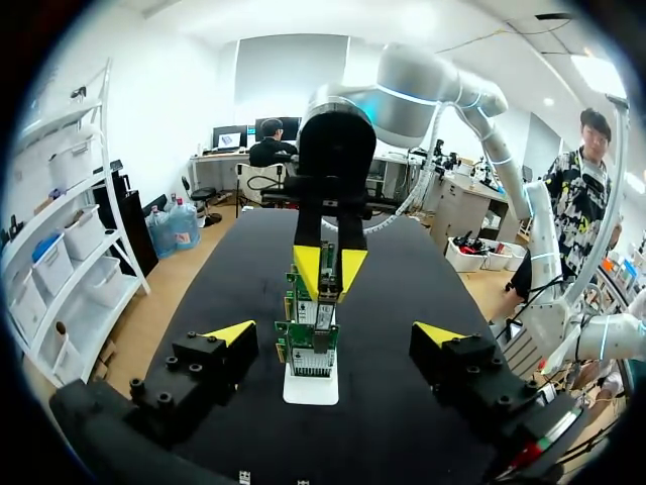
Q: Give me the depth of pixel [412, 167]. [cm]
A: 255.3cm
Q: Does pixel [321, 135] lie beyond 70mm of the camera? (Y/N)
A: Y
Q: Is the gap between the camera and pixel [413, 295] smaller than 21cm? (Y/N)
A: N
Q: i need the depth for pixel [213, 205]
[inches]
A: 104.5in
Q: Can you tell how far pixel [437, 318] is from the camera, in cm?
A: 39.4cm
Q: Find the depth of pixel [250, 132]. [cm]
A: 260.6cm
